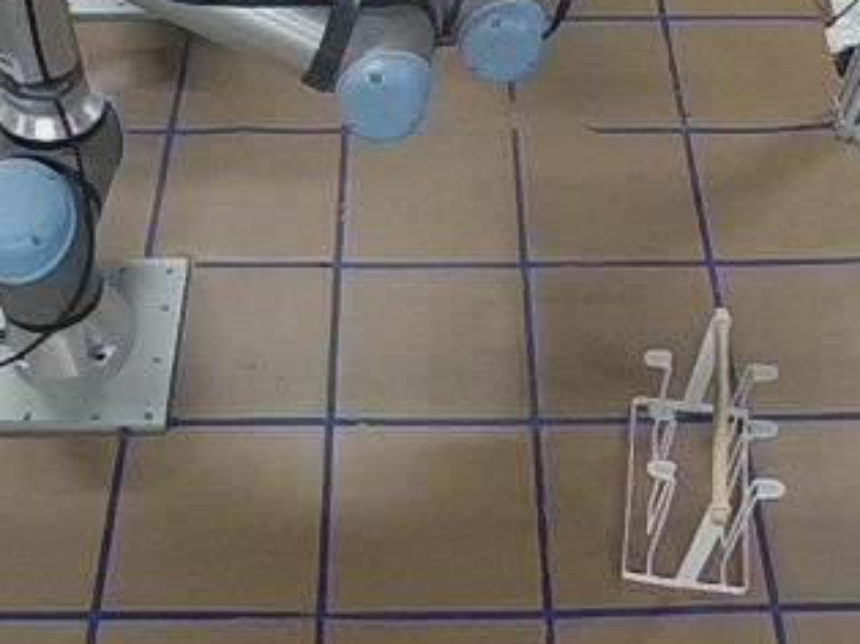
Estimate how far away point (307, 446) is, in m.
1.163
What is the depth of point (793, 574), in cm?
108.0
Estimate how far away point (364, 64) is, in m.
0.804
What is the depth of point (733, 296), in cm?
126.3
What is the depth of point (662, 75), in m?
1.472
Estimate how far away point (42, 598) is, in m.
1.073
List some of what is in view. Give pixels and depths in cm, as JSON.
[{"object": "white wire cup rack", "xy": [686, 454], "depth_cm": 115.2}]
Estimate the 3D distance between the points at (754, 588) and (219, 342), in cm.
68.7
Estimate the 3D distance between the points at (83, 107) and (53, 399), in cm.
33.1
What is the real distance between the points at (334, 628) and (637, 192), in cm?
72.5
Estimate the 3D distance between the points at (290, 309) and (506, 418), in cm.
30.9
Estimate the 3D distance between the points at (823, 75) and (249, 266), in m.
0.875
